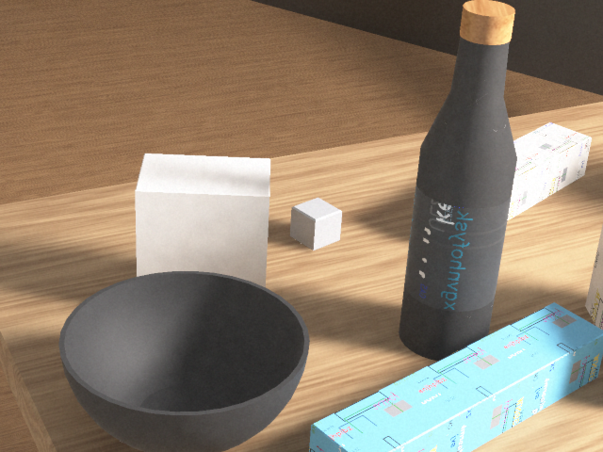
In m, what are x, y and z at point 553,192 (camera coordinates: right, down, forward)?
(0.215, -0.029, 0.958)

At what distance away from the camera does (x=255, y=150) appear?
3045 millimetres

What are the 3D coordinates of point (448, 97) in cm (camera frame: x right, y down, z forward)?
(8.9, -7.8, 67.8)

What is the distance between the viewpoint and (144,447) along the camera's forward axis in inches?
24.01

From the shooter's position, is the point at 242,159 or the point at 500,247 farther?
the point at 242,159

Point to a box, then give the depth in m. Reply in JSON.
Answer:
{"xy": [203, 215], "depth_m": 0.730}

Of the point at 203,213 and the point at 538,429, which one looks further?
the point at 203,213

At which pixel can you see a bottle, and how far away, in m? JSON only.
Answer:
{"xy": [462, 195], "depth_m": 0.678}

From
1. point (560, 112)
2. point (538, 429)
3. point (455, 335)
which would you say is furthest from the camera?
point (560, 112)

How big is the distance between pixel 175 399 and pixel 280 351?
0.229ft

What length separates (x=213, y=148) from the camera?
3.04m

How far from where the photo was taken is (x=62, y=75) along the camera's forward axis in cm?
342.7

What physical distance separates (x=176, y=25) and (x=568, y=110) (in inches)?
114.00

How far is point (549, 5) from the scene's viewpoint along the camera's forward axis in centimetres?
351.1

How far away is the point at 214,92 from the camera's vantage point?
3377 mm

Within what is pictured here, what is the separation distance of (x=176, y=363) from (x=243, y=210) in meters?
0.11

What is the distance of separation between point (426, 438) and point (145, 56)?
310.6cm

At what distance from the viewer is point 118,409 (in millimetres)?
589

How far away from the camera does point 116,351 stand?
689 mm
